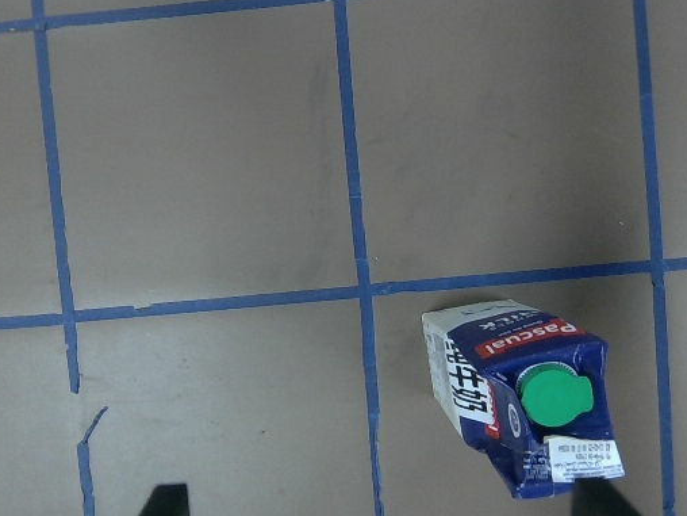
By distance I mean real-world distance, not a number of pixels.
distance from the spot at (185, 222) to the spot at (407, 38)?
23.3 cm
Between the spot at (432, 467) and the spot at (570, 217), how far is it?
23.5 cm
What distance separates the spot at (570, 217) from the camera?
51.5 cm
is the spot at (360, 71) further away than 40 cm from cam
yes
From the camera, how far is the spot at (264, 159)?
51.2 cm
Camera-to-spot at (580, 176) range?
51.4 cm
